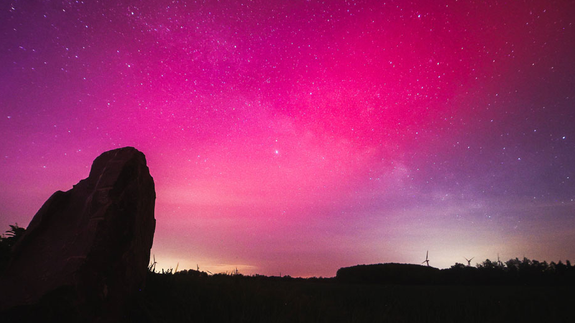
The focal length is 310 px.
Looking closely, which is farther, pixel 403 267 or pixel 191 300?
pixel 403 267

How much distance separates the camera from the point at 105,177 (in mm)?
4933

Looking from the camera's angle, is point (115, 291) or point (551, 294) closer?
point (115, 291)

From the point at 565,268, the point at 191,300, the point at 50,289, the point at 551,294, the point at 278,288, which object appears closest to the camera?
the point at 50,289

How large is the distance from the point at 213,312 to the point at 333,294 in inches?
202

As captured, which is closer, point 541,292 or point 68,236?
point 68,236

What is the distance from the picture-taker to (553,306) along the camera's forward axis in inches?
267

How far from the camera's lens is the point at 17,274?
4.51 metres

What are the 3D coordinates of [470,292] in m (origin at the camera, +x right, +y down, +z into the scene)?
(6.43, 4.58, 10.49)

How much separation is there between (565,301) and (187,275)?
32.6ft

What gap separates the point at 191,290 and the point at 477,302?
6.42m

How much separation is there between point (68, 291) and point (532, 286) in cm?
1833

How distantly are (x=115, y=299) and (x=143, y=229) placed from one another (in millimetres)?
1102

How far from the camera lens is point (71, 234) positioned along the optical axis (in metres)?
4.69

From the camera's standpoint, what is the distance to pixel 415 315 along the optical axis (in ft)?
17.3

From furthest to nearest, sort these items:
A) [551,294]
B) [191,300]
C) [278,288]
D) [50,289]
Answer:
1. [551,294]
2. [278,288]
3. [191,300]
4. [50,289]

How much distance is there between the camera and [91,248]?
4.20 metres

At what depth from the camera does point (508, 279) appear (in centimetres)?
1796

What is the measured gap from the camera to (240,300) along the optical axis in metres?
4.91

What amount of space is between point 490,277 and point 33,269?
2176 cm

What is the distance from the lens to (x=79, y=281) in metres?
3.95

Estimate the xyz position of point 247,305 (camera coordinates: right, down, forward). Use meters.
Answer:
(-0.58, 2.12, 4.61)

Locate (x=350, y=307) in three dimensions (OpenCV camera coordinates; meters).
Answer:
(1.26, 2.88, 6.05)
